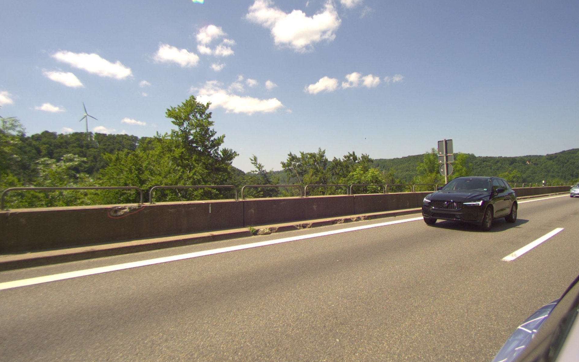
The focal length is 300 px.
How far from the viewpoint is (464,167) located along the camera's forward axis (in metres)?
35.0

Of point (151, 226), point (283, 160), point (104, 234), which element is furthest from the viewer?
point (283, 160)

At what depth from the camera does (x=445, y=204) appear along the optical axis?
31.3ft

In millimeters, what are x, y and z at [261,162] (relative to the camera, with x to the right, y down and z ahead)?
(-1567, -975, 16807)

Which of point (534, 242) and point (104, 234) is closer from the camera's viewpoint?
point (104, 234)

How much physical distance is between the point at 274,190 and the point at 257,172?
147 centimetres

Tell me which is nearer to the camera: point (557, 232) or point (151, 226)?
point (151, 226)

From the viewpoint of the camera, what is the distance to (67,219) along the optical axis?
575 centimetres

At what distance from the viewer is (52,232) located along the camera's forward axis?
5.61 m

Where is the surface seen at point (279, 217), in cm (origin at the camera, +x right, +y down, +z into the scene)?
(-30, 108, 920)

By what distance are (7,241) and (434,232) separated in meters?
9.49

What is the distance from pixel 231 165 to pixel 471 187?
40.3 feet

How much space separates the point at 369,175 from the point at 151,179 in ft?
40.9

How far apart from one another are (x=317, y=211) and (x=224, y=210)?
3.56m

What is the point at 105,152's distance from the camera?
564 inches

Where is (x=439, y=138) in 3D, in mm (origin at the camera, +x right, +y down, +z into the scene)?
(8984, -2419, 18162)

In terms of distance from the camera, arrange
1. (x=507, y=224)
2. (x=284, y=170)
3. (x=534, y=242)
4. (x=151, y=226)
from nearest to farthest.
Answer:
(x=151, y=226)
(x=534, y=242)
(x=507, y=224)
(x=284, y=170)

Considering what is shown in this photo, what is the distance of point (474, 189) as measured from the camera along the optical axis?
32.6 feet

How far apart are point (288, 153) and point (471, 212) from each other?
13.9 metres

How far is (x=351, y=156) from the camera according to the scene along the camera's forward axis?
2208 cm

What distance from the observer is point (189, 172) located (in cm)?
1316

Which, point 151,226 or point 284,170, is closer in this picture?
point 151,226

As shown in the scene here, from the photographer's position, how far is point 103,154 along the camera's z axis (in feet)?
44.7
